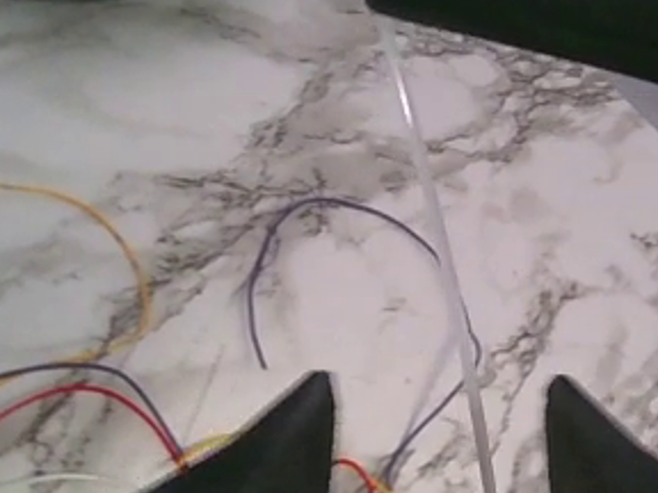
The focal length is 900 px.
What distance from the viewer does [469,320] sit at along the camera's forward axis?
1.360 feet

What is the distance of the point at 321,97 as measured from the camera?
456 millimetres

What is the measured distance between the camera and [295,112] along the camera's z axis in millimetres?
444

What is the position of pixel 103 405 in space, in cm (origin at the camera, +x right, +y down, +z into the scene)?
(-8.0, 5.8, 33.4)

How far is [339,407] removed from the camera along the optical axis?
14.44 inches

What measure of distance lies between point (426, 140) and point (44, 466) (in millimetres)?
249

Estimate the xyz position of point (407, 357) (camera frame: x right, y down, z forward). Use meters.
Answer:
(0.035, 0.049, 0.392)

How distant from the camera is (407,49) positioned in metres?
0.50

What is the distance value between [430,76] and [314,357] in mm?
195

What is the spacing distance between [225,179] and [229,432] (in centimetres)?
29.7

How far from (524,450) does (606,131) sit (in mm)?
231

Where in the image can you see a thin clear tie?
(453, 284)

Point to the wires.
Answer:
(65, 389)

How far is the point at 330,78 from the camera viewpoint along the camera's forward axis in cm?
46.5

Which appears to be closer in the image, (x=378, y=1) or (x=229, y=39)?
(x=378, y=1)

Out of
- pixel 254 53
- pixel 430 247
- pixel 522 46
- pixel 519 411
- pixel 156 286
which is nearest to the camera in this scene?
pixel 522 46

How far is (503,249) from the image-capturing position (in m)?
0.45

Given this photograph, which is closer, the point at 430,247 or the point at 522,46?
the point at 522,46

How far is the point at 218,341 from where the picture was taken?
364 millimetres
